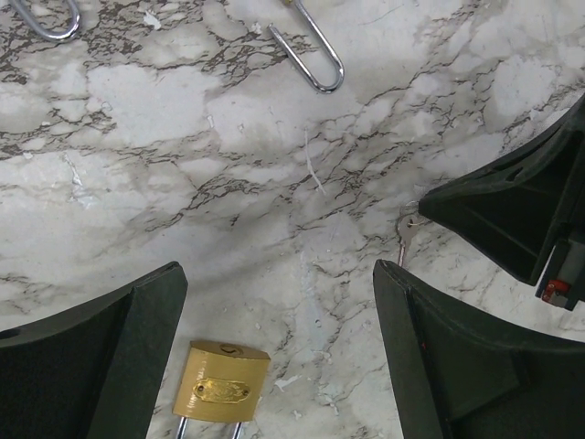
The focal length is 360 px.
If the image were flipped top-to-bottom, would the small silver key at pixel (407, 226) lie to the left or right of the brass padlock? right
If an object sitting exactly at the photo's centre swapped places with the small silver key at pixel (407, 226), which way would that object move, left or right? right
